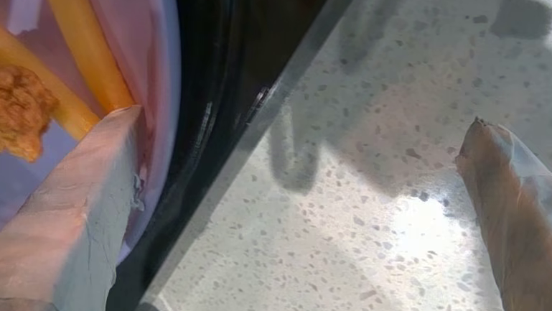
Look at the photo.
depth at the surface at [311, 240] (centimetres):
20.9
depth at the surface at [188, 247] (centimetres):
24.1
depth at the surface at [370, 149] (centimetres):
18.1
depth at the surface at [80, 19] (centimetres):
12.4
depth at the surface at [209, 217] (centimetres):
22.8
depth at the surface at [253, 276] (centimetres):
23.1
